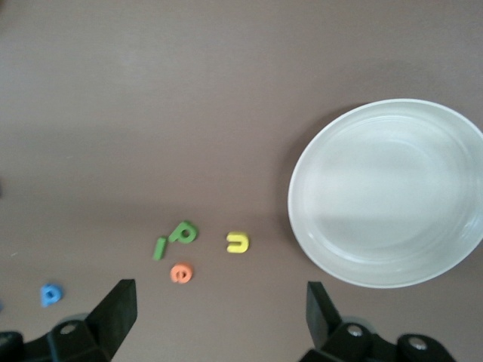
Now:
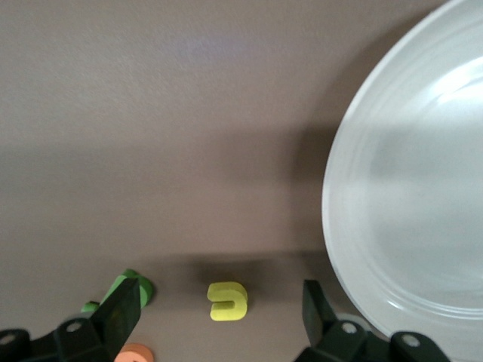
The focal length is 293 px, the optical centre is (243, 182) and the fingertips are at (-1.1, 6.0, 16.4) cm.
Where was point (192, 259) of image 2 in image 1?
[220, 216]
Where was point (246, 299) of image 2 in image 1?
[248, 241]
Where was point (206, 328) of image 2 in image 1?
[223, 256]
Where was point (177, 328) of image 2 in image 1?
[207, 255]
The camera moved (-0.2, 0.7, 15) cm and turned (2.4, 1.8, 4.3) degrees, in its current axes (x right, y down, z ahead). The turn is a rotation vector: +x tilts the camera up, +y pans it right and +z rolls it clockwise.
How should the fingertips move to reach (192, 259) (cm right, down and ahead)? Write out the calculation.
In image 1: (220, 216)
Lens distortion: small
Corrected for the turn = (220, 216) rotated by (-2.4, -1.8, -4.3) degrees = (214, 231)
Disparity in y = 231 − 259 = -28 px
Pixels from centre = 231 − 182 = 49 px
Depth = (focal length × move down − pixels from centre × move ahead) / disparity = (293 × 0.7 − 49 × 15) / (-28) = (205.1 − 735) / (-28) = -529.9 / (-28) = 18.9 cm
Right of the camera = (x − centre x) × depth / focal length = (192 − 243) × 18.9 / 293 = -3.3 cm
Down from the camera = (y − centre y) × depth / focal length = (259 − 182) × 18.9 / 293 = 5.0 cm
From the fingertips = (right, down, depth) − fingertips = (-3.3, 5.0, 18.9) − (-1.1, 6.0, 16.4) = (-2.2, -1.0, 2.5) cm
Would the fingertips close on that exact spot? no
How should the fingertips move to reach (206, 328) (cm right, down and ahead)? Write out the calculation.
In image 1: (223, 256)
Lens distortion: small
Corrected for the turn = (223, 256) rotated by (-2.4, -1.8, -4.3) degrees = (220, 271)
Disparity in y = 271 − 328 = -57 px
Pixels from centre = 271 − 182 = 89 px
Depth = (focal length × move down − pixels from centre × move ahead) / disparity = (293 × 0.7 − 89 × 15) / (-57) = (205.1 − 1335) / (-57) = -1129.9 / (-57) = 19.8 cm
Right of the camera = (x − centre x) × depth / focal length = (206 − 243) × 19.8 / 293 = -2.5 cm
Down from the camera = (y − centre y) × depth / focal length = (328 − 182) × 19.8 / 293 = 9.9 cm
From the fingertips = (right, down, depth) − fingertips = (-2.5, 9.9, 19.8) − (-1.1, 6.0, 16.4) = (-1.4, 3.9, 3.4) cm
Would the fingertips close on that exact spot? no
